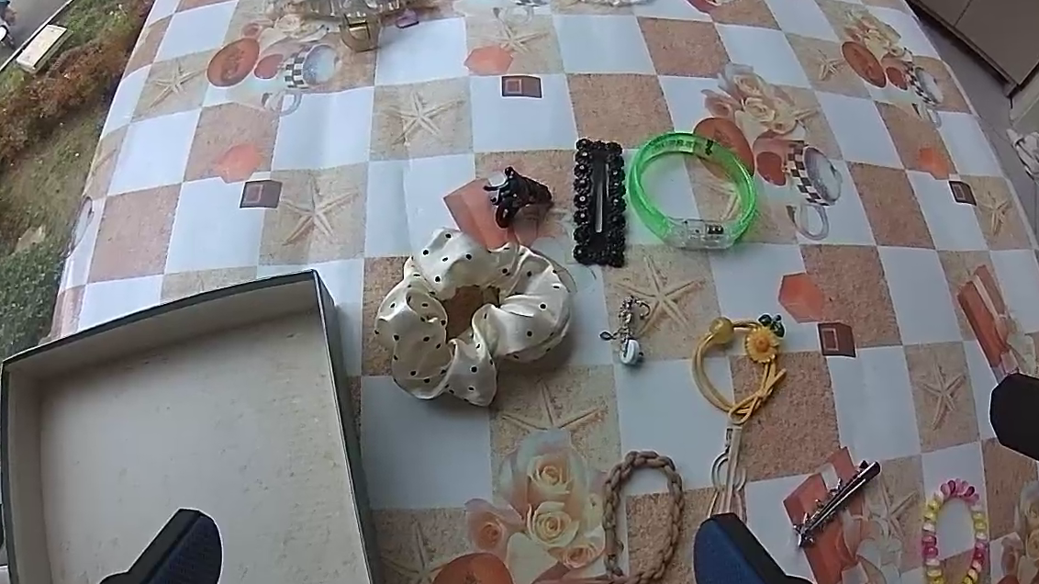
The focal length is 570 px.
- How wide is the cream dotted scrunchie at pixel (527, 323), for grasping purposes? No need to be exact. Spell it out.
- seven centimetres
- From where this photo was taken, how far away is the cream dotted scrunchie at pixel (527, 323)? No need to be exact. Spell it out.
- twenty-six centimetres
